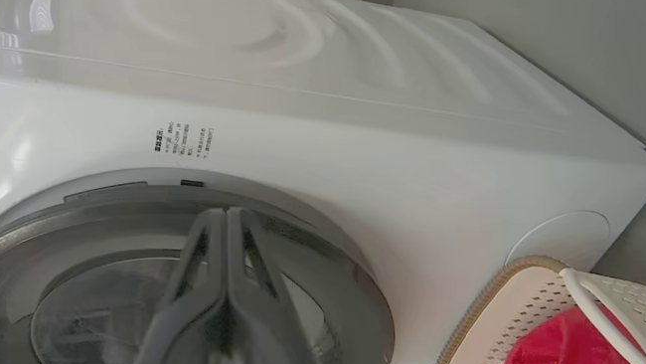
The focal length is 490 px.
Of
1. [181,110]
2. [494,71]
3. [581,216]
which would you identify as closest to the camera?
[181,110]

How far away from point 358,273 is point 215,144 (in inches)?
6.59

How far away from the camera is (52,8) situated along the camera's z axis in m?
0.482

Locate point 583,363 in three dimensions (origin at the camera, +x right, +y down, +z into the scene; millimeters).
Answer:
(240, 171, 518)

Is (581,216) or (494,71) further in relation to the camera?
(494,71)

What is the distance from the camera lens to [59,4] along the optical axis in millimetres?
494

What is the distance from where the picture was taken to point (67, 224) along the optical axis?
0.366m

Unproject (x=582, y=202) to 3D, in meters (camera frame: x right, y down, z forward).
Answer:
(0.230, 0.019, 0.504)

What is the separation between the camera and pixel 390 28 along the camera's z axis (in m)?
0.737

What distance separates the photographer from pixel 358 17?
29.16 inches

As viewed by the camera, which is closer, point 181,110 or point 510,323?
point 181,110

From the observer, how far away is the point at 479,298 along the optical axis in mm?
542

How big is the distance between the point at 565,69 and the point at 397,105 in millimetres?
388

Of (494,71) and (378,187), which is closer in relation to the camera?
(378,187)

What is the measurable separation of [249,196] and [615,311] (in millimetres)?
315

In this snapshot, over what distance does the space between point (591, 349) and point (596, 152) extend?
185 millimetres

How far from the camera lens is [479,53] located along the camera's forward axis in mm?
738

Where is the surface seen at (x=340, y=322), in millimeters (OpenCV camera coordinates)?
(14, 133, 476)

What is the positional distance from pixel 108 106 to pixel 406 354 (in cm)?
41.7

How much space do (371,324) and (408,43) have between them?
1.285 feet

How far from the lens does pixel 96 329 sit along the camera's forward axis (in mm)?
477

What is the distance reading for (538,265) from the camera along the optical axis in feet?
1.710

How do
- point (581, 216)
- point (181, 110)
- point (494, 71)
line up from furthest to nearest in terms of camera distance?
point (494, 71) → point (581, 216) → point (181, 110)
